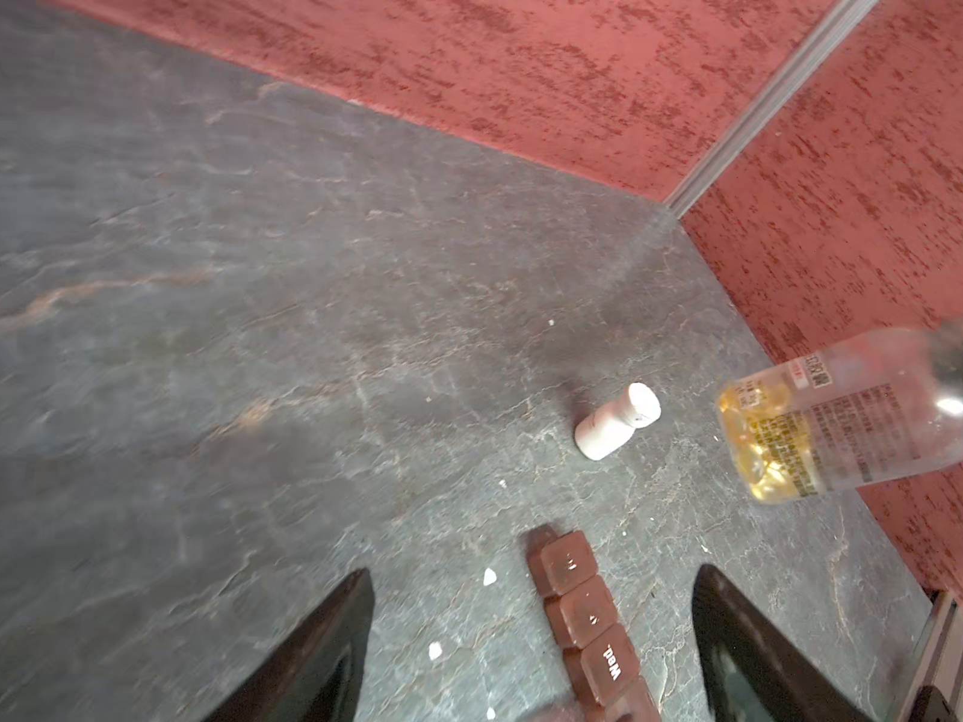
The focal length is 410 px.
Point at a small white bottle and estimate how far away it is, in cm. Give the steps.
Pixel: (616, 422)
Edge pixels: (579, 449), (654, 393)
Size in pixels = sqrt((654 - 579)**2 + (449 - 393)**2) = 94 px
Physical size ~ 7.8 cm
Distance = focal length * physical size / size in pixels = 410 * 7.8 / 94 = 34.0 cm
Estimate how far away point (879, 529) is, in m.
0.564
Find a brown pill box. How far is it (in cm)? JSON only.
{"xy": [589, 618], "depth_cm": 25.4}
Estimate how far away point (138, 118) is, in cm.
30.1
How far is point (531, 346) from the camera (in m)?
0.393
